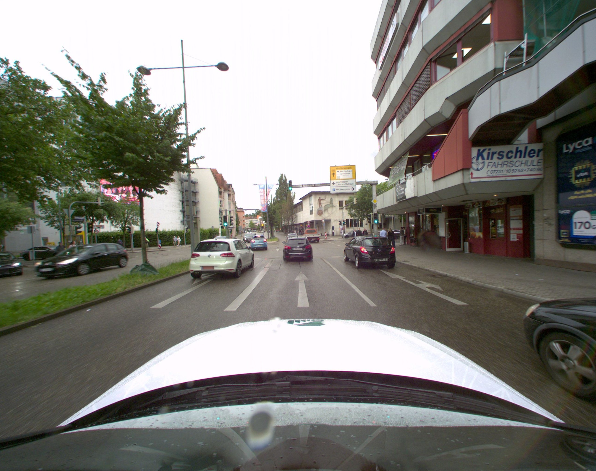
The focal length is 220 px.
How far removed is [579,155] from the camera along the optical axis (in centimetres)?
680

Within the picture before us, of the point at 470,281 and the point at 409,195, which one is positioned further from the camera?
the point at 409,195

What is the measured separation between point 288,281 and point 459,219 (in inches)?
510

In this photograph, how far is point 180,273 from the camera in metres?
9.06

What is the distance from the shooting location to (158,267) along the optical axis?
377 inches

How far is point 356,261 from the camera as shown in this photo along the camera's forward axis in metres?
10.2

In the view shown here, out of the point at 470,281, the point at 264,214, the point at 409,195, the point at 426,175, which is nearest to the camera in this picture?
the point at 470,281

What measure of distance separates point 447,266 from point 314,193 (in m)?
42.3

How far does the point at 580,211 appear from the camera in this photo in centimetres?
686

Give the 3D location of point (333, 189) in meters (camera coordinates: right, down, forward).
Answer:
(2.94, -3.68, 18.30)

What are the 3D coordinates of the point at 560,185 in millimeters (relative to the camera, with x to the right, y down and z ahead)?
(8897, -1673, 7404)

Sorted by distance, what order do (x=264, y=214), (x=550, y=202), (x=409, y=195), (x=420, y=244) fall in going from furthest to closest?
(x=264, y=214) → (x=420, y=244) → (x=409, y=195) → (x=550, y=202)

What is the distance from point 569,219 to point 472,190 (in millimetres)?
2806

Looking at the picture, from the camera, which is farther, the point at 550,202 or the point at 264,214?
the point at 264,214

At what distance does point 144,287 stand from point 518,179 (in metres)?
13.4

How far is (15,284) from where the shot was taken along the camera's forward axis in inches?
371

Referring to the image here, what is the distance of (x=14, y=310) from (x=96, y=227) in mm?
38329

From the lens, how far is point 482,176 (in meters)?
8.16

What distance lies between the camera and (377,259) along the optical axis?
944 cm

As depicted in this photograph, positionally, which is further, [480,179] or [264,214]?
[264,214]

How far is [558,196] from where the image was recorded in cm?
748

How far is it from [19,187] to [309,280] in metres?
29.4

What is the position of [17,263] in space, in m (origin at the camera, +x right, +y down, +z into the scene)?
(-15.98, 1.56, 13.16)
